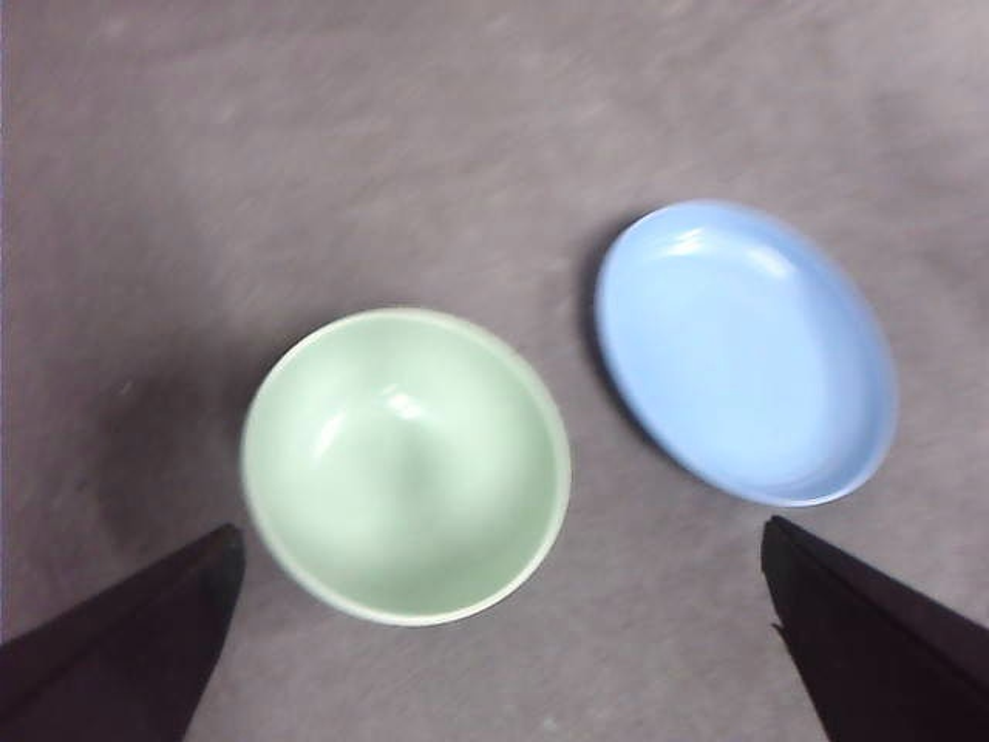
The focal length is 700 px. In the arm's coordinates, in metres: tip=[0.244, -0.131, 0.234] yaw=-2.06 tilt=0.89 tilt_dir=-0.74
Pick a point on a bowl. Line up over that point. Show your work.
Bowl: at (405, 466)
Spot straight below the gripper: (366, 667)
Offset right in the image ≈ 0.009 m
Offset up in the image ≈ 0.090 m
Image right, in the arm's axes = (cos(yaw), sin(yaw)) = (cos(-2.06), sin(-2.06)) = (-0.470, -0.883)
Image up, in the arm's axes = (-sin(yaw), cos(yaw)) = (0.883, -0.470)
Move = offset right * image right + offset up * image up = 0.009 * (-0.470, -0.883) + 0.090 * (0.883, -0.470) = (0.075, -0.050) m
Target = tip + move = (0.244, -0.131) + (0.075, -0.050) = (0.319, -0.181) m
Length of the move = sqrt(0.075^2 + (-0.050)^2) = 0.090 m
Lined up before the move (within 0.02 m)? 0.090 >= 0.02, so no
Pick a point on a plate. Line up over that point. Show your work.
Plate: at (745, 354)
Spot straight below the gripper: (366, 667)
Offset right in the image ≈ 0.218 m
Offset up in the image ≈ 0.185 m
Image right, in the arm's axes = (cos(yaw), sin(yaw)) = (cos(-2.06), sin(-2.06)) = (-0.470, -0.883)
Image up, in the arm's axes = (-sin(yaw), cos(yaw)) = (0.883, -0.470)
Move = offset right * image right + offset up * image up = 0.218 * (-0.470, -0.883) + 0.185 * (0.883, -0.470) = (0.061, -0.279) m
Target = tip + move = (0.244, -0.131) + (0.061, -0.279) = (0.305, -0.410) m
Length of the move = sqrt(0.061^2 + (-0.279)^2) = 0.286 m
Lined up before the move (within 0.02 m)? 0.286 >= 0.02, so no
